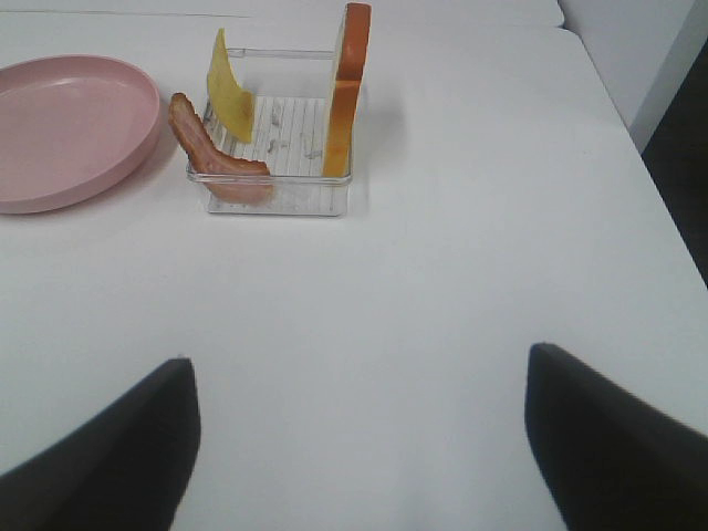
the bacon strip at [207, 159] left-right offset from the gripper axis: 4.4 inches left
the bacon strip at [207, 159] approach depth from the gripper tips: 13.6 inches
